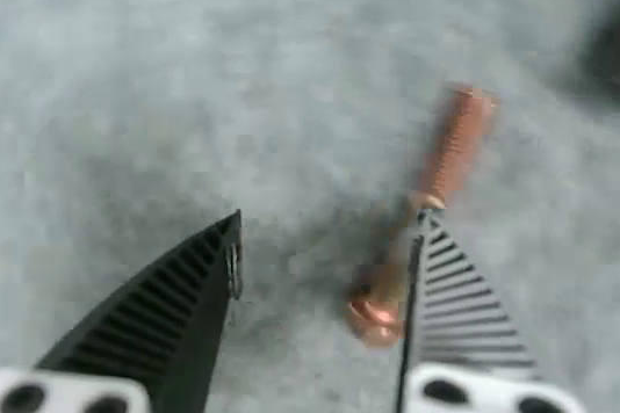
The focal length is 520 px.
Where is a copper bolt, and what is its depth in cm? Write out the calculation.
Pixel: (376, 310)
Edges: (365, 341), (471, 87)
Span in the image = √((471 − 365)² + (341 − 87)²) = 275 px
Physical span ≈ 8.7 cm
Depth = focal length × physical span ÷ span in the image = 520 × 8.7 ÷ 275 = 16.5 cm
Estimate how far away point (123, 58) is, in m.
0.17
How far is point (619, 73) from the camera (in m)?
0.13
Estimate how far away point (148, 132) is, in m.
0.17
